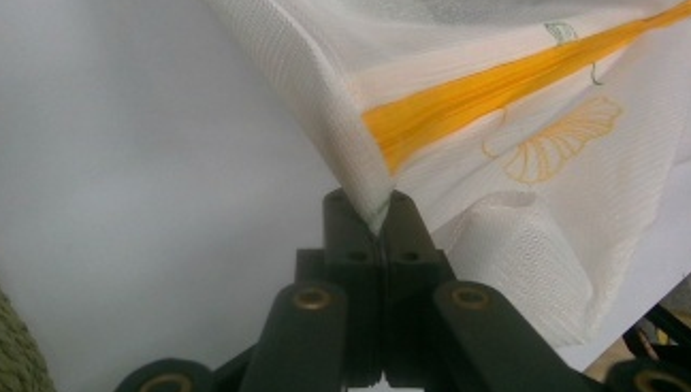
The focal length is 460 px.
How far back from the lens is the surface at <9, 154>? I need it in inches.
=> 5.4
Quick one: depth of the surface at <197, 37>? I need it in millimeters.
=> 163
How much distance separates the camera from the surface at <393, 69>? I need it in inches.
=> 6.7
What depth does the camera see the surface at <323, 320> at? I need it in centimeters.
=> 6.7
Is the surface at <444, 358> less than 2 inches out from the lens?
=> No.
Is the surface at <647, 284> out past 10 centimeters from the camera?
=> Yes.
